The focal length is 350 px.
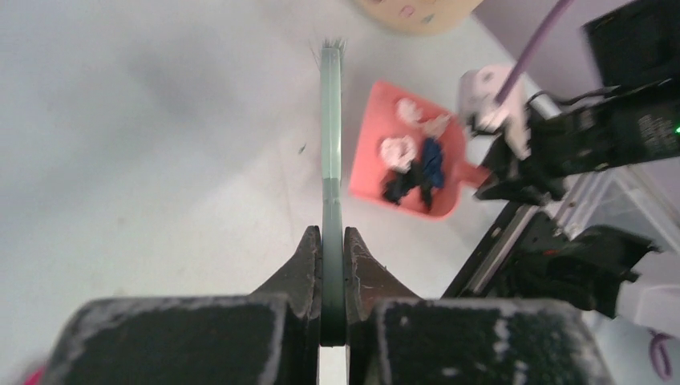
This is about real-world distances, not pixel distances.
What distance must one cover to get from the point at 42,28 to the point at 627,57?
525 mm

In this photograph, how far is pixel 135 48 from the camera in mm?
375

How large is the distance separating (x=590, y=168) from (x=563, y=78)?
1.167 feet

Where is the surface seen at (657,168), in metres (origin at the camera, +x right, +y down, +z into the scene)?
(0.517, -0.042, 0.559)

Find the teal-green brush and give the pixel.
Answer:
[331, 120]

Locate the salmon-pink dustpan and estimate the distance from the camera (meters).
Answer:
[375, 128], 0.419 meters

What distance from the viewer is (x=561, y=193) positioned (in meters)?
0.327

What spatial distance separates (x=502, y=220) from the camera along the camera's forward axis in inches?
19.00

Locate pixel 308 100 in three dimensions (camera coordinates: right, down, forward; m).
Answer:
(-0.041, -0.115, 0.425)

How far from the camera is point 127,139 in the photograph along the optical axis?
356 mm

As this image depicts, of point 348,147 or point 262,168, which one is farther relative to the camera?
point 348,147

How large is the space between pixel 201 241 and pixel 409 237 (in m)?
0.243

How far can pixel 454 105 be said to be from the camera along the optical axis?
493 mm

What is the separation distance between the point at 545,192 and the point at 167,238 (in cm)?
37.5

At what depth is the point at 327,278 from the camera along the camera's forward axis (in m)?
0.091

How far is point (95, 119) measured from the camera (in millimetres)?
350

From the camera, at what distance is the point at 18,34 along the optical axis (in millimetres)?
344

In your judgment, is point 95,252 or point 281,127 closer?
point 95,252
